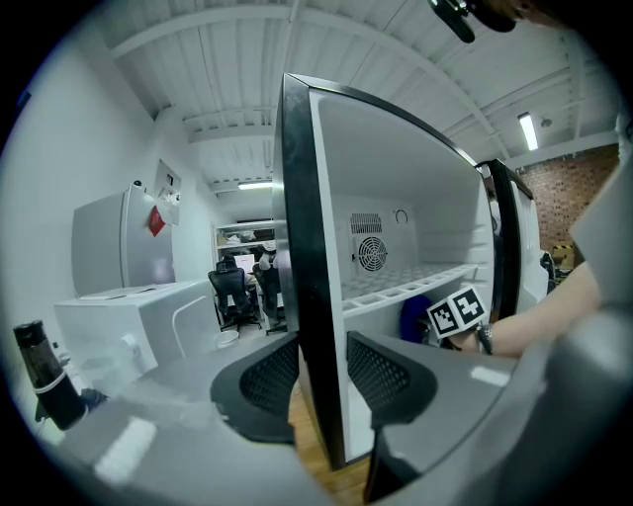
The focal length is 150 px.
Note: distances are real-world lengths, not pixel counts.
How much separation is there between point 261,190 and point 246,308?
2.821 metres

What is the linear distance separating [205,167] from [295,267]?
11.415ft

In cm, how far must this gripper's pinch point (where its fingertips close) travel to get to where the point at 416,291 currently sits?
12.6

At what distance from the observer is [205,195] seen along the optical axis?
7.963 feet

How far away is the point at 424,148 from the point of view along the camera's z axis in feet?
0.509

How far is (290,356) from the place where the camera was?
8.1 centimetres

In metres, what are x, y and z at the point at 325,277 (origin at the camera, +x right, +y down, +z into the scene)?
(0.003, 0.013, 0.100)

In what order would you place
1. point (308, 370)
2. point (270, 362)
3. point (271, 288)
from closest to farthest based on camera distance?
point (270, 362), point (308, 370), point (271, 288)

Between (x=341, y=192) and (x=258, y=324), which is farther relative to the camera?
(x=258, y=324)

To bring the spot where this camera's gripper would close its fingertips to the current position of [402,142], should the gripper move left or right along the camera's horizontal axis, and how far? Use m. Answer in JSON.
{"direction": "right", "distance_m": 0.094}

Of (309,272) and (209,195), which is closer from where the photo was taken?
(309,272)

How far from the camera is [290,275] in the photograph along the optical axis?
0.328 ft

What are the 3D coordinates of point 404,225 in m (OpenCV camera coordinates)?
(0.229, -0.089, 0.382)

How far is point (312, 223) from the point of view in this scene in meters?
0.100

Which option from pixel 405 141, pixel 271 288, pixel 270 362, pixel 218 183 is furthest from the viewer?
pixel 218 183

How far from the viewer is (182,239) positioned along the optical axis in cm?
151.8

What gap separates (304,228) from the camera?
102 millimetres

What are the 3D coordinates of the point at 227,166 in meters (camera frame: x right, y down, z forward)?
(-1.814, -1.770, 2.349)

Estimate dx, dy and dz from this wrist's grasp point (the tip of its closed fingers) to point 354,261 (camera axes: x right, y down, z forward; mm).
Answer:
(65, -45, 219)

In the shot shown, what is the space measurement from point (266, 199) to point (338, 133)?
390.3 centimetres

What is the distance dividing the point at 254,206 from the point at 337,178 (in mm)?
3872

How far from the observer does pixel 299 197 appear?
101mm

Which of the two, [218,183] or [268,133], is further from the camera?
[218,183]

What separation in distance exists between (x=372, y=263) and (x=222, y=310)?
7.611 ft

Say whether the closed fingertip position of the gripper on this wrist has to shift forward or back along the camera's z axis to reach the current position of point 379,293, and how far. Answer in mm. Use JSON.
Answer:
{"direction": "forward", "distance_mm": 71}

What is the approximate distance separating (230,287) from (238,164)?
89.72 inches

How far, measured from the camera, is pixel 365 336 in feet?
0.272
